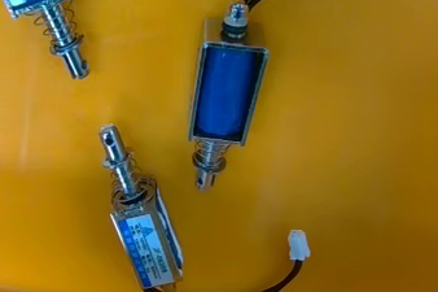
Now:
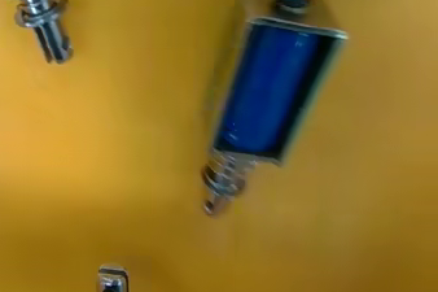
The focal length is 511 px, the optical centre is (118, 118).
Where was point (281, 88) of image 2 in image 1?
[233, 90]
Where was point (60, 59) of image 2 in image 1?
[81, 75]
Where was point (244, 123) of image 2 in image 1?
[210, 116]
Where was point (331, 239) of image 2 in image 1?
[300, 210]
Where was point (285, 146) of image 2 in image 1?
[244, 131]
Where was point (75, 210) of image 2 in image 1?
[99, 189]
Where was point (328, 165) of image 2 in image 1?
[289, 149]
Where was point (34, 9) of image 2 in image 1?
[61, 43]
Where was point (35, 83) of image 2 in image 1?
[65, 94]
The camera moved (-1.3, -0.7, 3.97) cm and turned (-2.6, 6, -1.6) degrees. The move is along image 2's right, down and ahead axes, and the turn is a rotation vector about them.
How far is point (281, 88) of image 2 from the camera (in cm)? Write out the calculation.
Same point in image 1: (233, 90)
Lens distortion: small
Without the rotation = (233, 90) rotated by (2.6, -6, 1.6) degrees = (179, 70)
Shift in x = 179 - 281 = -102 px
Pixels from centre = 179 - 118 = 61 px
Depth = (focal length · move right - pixels from centre · move ahead) / shift = (511 · (-1.3) - 61 · 3.97) / (-102) = (-664.3 - 242.17) / (-102) = -906.47 / (-102) = 8.9 cm
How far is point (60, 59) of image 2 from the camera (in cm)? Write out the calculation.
Same point in image 1: (81, 75)
Lens distortion: small
Without the rotation = (81, 75) rotated by (2.6, -6, 1.6) degrees = (28, 49)
Shift in x = 28 - 60 = -32 px
Pixels from centre = 28 - 118 = -90 px
Depth = (focal length · move right - pixels from centre · move ahead) / shift = (511 · (-1.3) - (-90) · 3.97) / (-32) = (-664.3 - (-357.3)) / (-32) = -307 / (-32) = 9.6 cm
